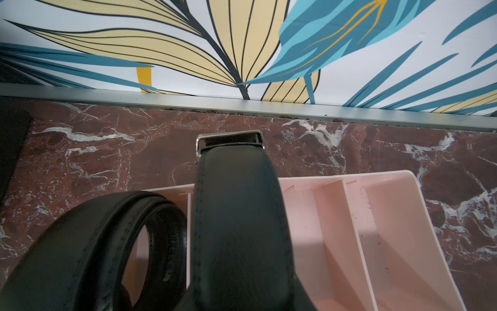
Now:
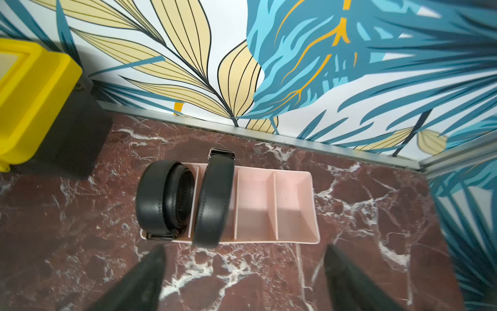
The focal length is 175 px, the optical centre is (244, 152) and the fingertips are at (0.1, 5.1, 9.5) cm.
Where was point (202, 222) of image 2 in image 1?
out of view
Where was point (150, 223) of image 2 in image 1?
out of view
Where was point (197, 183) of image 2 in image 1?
[190, 227]
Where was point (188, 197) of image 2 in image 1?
[179, 256]
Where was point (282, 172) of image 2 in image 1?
[361, 178]
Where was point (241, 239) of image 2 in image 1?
out of view
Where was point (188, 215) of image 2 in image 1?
[181, 293]
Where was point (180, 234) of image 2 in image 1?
out of view
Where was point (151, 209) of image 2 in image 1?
out of view
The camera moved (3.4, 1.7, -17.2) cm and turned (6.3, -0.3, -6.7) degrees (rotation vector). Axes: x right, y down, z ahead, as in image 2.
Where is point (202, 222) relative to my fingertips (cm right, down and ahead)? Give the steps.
In image 1: out of view, so can't triangulate
Depth ≈ 21.4 cm
Right of the camera ≈ -5.1 cm
Down from the camera ≈ 7.9 cm
From the fingertips = (right, down, depth) - fingertips = (-5.1, 7.9, 21.4) - (0.1, 5.1, 9.5) = (-5.2, 2.8, 11.9) cm
Between the fingers? no
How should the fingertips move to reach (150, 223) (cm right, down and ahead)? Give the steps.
In image 1: out of view, so can't triangulate
Depth ≈ 23.3 cm
Right of the camera ≈ -12.5 cm
Down from the camera ≈ 8.7 cm
From the fingertips = (right, down, depth) - fingertips = (-12.5, 8.7, 23.3) - (0.1, 5.1, 9.5) = (-12.6, 3.6, 13.8) cm
Between the fingers? no
